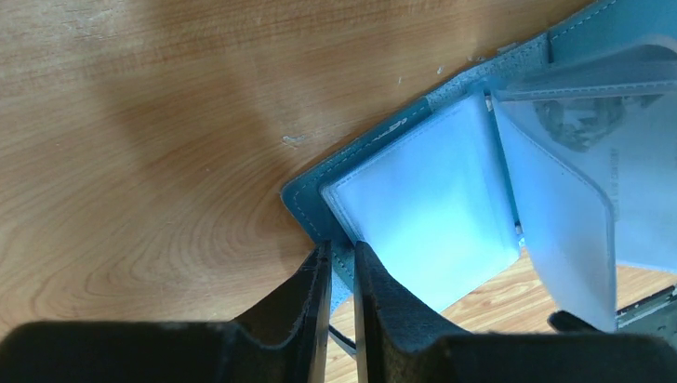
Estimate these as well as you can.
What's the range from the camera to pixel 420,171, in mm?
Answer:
141 mm
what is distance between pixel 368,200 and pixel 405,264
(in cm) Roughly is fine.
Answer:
4 cm
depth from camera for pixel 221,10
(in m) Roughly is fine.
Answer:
0.10 m
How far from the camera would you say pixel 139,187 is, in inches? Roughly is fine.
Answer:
5 in
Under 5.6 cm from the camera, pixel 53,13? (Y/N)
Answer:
N
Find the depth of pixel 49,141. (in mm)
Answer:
102 mm
